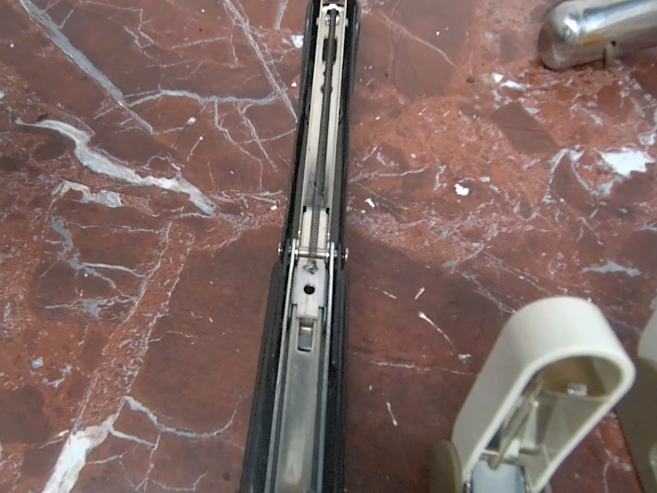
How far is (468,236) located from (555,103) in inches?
3.54

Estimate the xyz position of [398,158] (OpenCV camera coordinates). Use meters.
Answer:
(0.032, -0.039, 0.209)

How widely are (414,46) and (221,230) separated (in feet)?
0.487

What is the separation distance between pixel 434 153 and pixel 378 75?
55 mm

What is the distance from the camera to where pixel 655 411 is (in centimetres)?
14.5

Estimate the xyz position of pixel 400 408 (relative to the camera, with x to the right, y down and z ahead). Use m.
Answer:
(0.025, 0.057, 0.155)

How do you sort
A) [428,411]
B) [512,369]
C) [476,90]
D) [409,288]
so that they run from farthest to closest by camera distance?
[476,90] → [409,288] → [428,411] → [512,369]

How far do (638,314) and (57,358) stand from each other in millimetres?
232

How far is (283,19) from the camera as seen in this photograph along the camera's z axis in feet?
0.833

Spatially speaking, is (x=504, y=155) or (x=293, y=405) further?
(x=504, y=155)

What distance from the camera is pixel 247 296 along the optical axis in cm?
17.1

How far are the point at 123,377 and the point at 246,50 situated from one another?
0.590ft

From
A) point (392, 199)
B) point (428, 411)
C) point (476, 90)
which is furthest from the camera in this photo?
point (476, 90)

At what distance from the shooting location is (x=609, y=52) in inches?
9.01

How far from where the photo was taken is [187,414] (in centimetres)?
14.7

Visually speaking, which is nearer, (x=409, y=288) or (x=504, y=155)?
(x=409, y=288)

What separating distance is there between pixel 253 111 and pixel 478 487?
18.3 cm

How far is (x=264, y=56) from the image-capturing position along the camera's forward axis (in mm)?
239

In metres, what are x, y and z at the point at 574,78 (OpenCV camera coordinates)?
(0.124, -0.080, 0.240)

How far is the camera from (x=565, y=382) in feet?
0.328

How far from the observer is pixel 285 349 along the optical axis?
0.135 metres

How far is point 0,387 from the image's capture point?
0.146 metres
